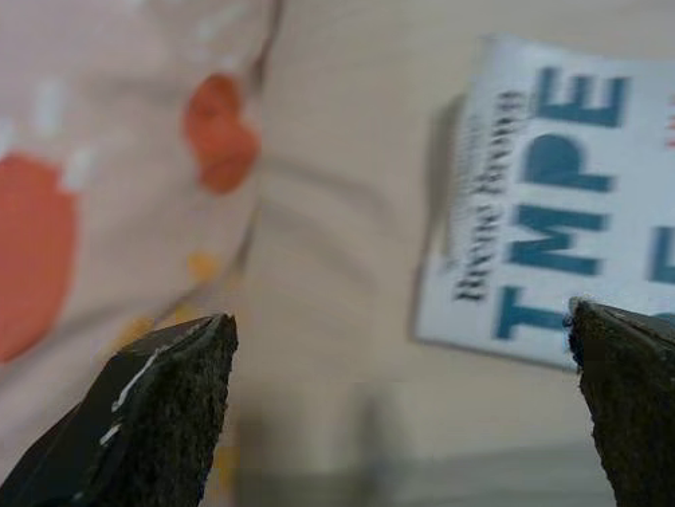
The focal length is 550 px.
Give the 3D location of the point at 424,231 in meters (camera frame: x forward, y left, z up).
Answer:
(0.263, -0.042, 0.010)

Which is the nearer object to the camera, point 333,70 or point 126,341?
point 126,341

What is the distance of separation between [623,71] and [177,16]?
0.190 meters

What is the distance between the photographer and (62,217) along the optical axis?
16.5cm

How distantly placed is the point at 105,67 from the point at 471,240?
0.160m

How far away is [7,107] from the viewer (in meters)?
0.169

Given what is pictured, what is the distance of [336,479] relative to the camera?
245mm

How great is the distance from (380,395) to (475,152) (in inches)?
4.67

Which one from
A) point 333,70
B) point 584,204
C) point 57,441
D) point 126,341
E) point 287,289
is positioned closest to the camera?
point 57,441

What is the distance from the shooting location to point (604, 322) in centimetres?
9.2

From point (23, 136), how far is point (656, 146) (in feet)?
0.795

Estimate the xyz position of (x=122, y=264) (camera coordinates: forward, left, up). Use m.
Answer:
(0.171, 0.066, -0.004)

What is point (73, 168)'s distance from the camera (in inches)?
6.71

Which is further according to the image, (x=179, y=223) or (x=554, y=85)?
(x=554, y=85)

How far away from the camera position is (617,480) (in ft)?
0.284

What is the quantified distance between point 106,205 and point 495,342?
0.164 meters

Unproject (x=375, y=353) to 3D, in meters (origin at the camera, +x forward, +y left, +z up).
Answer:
(0.252, -0.017, -0.046)

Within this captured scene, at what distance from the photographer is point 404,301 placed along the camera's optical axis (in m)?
0.257

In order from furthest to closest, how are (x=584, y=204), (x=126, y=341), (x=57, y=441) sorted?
(x=584, y=204) → (x=126, y=341) → (x=57, y=441)

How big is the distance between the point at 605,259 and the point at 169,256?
177 millimetres

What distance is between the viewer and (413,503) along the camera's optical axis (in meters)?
0.260

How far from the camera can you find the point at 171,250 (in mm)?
189

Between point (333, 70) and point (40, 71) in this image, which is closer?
point (40, 71)
